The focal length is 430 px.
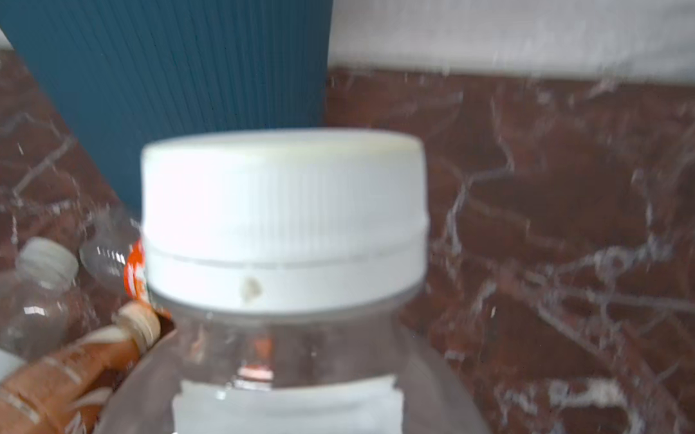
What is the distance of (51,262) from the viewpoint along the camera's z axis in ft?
0.985

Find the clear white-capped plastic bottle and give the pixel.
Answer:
(285, 354)

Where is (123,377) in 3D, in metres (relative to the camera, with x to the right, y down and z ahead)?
(-0.153, 0.102, 0.269)

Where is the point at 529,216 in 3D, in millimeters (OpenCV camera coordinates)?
(156, 3, 407)

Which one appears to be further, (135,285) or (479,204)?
(479,204)

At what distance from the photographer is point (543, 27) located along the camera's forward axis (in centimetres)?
53.6

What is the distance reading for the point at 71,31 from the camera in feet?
0.692

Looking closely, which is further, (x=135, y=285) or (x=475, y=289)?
(x=475, y=289)

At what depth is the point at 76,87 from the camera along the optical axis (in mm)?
244

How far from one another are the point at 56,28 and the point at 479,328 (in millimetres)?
324

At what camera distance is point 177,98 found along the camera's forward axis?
0.248m

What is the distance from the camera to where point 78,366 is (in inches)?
9.40

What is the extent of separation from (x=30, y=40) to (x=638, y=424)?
43.5 cm

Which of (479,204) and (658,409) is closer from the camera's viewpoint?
(658,409)

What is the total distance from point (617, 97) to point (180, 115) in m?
0.449

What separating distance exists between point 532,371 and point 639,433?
72mm

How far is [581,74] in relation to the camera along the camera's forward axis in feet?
1.724

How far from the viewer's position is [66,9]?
0.202 metres
